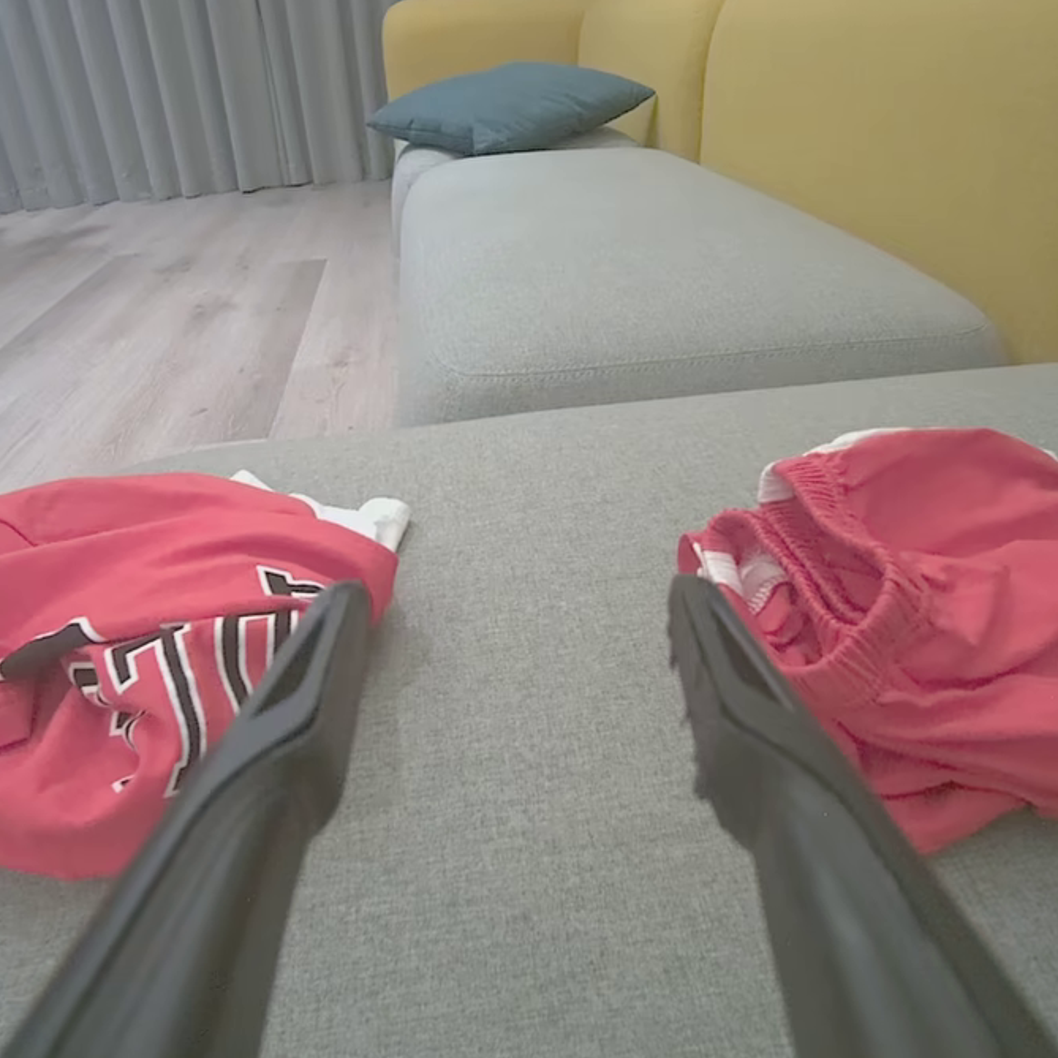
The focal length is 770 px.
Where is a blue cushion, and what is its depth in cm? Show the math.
Location: (510, 108)
Edge pixels: (370, 120), (652, 93)
Apparent size = sqrt((652 - 370)^2 + (120 - 93)^2) = 283 px
Physical size: about 63.7 cm
Depth = focal length * physical size / apparent size = 770 * 63.7 / 283 = 173.3 cm
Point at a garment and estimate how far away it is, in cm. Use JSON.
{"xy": [60, 646], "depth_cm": 23.8}
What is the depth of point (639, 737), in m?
0.263
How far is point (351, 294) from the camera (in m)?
2.022
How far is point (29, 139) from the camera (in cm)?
326.2
